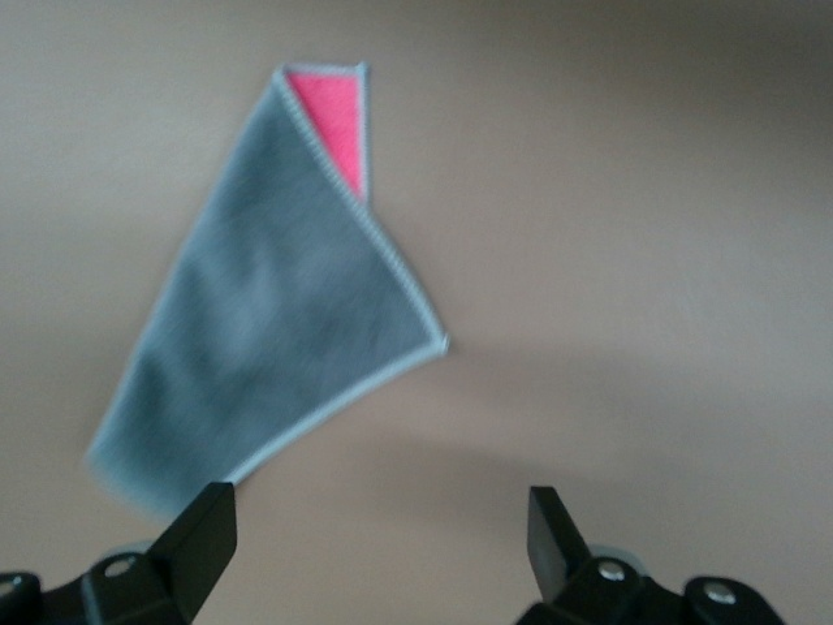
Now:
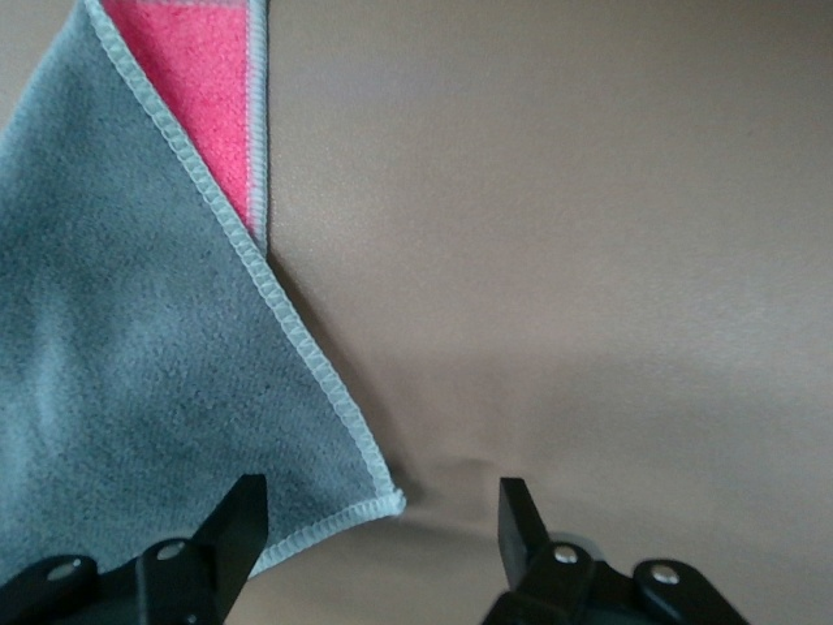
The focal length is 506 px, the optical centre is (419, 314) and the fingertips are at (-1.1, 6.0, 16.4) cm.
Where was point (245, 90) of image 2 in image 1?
[356, 126]
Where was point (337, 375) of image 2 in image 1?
[413, 280]
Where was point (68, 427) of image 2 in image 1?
[273, 309]
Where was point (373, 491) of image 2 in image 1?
[430, 341]
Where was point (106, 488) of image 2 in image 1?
[291, 341]
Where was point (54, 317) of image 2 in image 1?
[262, 250]
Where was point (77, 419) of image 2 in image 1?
[278, 305]
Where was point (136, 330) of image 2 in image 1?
[307, 256]
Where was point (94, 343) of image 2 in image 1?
[284, 264]
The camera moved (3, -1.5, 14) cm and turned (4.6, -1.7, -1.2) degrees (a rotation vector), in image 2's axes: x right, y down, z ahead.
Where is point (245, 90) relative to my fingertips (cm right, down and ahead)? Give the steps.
Match in image 1: (356, 126)
Lens distortion: small
Without the rotation = (356, 126) rotated by (-4.6, 1.7, 1.2) degrees = (376, 170)
Shift in x = 376 - 245 = 131 px
Pixels from centre = 376 - 419 = -43 px
Depth = (focal length * move right - pixels from centre * move ahead) / shift = (506 * 3 - (-43) * 14) / 131 = (1518 - (-602)) / 131 = 2120 / 131 = 16.2 cm
Right of the camera = (x - centre x) * depth / focal length = (245 - 419) * 16.2 / 506 = -5.6 cm
Down from the camera = (y - centre y) * depth / focal length = (90 - 314) * 16.2 / 506 = -7.2 cm
From the fingertips = (right, down, depth) - fingertips = (-5.6, -7.2, 16.2) - (-1.1, 6.0, 16.4) = (-4.5, -13.2, -0.2) cm
If I closed now, would that point be between the fingertips? no
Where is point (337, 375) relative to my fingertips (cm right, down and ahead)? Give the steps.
Match in image 1: (413, 280)
Lens distortion: small
Without the rotation = (413, 280) rotated by (-4.6, 1.7, 1.2) degrees = (428, 321)
Shift in x = 428 - 337 = 91 px
Pixels from centre = 428 - 419 = 9 px
Depth = (focal length * move right - pixels from centre * move ahead) / shift = (506 * 3 - 9 * 14) / 91 = (1518 - 126) / 91 = 1392 / 91 = 15.3 cm
Right of the camera = (x - centre x) * depth / focal length = (337 - 419) * 15.3 / 506 = -2.5 cm
Down from the camera = (y - centre y) * depth / focal length = (375 - 314) * 15.3 / 506 = 1.8 cm
From the fingertips = (right, down, depth) - fingertips = (-2.5, 1.8, 15.3) - (-1.1, 6.0, 16.4) = (-1.4, -4.2, -1.1) cm
If I closed now, would that point be between the fingertips? no
